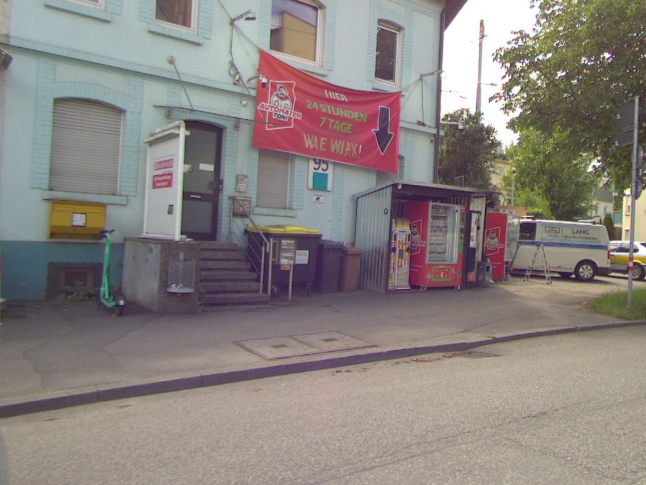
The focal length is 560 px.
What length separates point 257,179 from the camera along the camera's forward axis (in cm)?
1183

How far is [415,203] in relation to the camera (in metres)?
12.9

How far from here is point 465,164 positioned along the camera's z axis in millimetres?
22272

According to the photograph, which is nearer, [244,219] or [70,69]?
[70,69]

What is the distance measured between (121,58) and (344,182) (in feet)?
36.6

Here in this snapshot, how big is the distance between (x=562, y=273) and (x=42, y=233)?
830 inches

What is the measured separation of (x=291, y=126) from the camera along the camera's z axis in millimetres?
11858

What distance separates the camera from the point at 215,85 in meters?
10.8

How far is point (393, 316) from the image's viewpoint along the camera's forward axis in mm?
9187

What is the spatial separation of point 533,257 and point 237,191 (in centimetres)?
1166

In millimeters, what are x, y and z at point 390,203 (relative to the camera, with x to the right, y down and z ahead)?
(1693, -934, 13793)

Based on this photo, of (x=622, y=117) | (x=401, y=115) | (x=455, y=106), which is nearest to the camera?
(x=622, y=117)

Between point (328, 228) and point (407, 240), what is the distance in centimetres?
190

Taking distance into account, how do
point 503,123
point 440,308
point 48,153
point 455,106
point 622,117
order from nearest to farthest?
1. point 48,153
2. point 440,308
3. point 622,117
4. point 503,123
5. point 455,106

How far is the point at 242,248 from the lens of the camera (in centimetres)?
1147

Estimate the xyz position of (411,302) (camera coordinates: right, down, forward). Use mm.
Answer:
(1686, 1101, 10658)

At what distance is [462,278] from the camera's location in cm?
1387

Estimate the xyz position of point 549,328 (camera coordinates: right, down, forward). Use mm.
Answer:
(3752, 1364, 9245)

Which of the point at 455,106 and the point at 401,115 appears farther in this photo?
the point at 455,106

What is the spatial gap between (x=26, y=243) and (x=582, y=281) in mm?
18038

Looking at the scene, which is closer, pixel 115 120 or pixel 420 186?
pixel 115 120

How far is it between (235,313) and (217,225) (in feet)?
9.79

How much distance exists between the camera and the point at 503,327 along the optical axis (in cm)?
895
